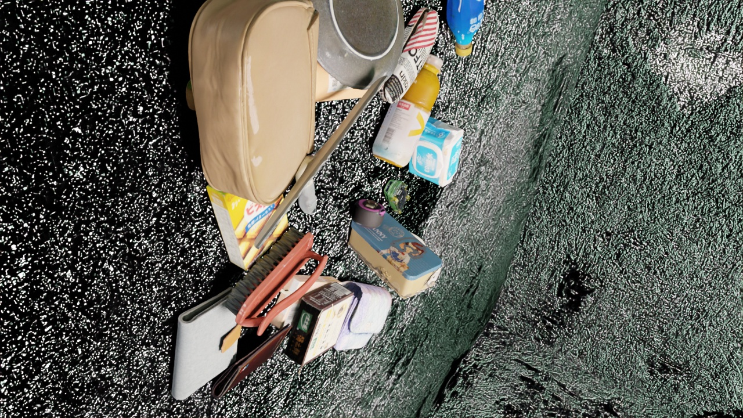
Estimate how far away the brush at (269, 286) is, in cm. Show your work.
Edge pixels: (235, 321), (312, 243)
Real size parallel to the image plane ≈ 14.1 cm
Apparent size = √((312 − 235)² + (321 − 243)²) = 110 px
Focal length ≈ 530 px
Depth = focal length × real size / apparent size = 530 × 14.1 / 110 = 67.9 cm
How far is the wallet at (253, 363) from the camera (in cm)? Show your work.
Edge pixels: (211, 393), (291, 327)
Real size parallel to the image plane ≈ 15.6 cm
Apparent size = √((291 − 211)² + (393 − 327)²) = 104 px
Depth = focal length × real size / apparent size = 530 × 15.6 / 104 = 79.5 cm
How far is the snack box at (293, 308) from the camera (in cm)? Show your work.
Edge pixels: (273, 325), (330, 276)
Real size parallel to the image plane ≈ 12.9 cm
Apparent size = √((330 − 273)² + (325 − 276)²) = 75 px
Depth = focal length × real size / apparent size = 530 × 12.9 / 75 = 91.2 cm
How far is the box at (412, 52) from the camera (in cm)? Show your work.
Edge pixels: (431, 9), (390, 104)
Real size parallel to the image plane ≈ 16.1 cm
Apparent size = √((431 − 390)² + (104 − 9)²) = 103 px
Depth = focal length × real size / apparent size = 530 × 16.1 / 103 = 82.8 cm
